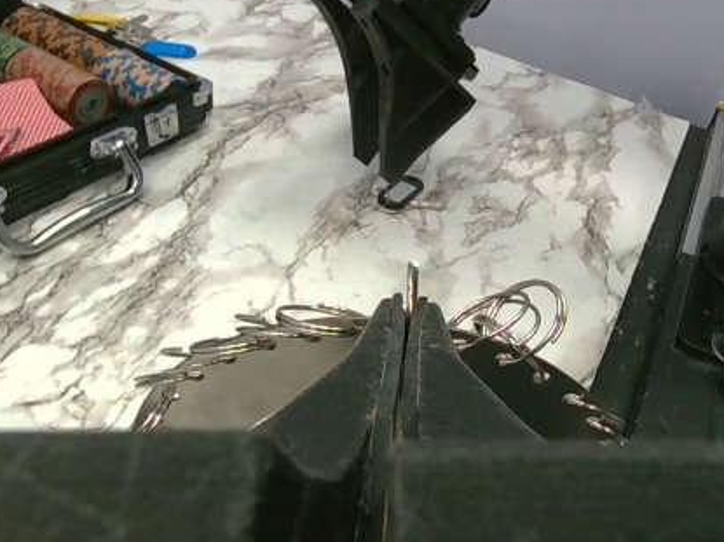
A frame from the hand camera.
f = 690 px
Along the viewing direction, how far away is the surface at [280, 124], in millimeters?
571 millimeters.
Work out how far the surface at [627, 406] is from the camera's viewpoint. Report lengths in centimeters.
39.1 centimeters.
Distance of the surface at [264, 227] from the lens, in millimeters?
470 millimeters.
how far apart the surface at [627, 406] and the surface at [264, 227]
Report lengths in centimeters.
25.9 centimeters.
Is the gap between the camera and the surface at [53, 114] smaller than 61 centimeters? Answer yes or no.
Yes.
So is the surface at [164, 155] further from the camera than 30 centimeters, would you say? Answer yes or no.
Yes.
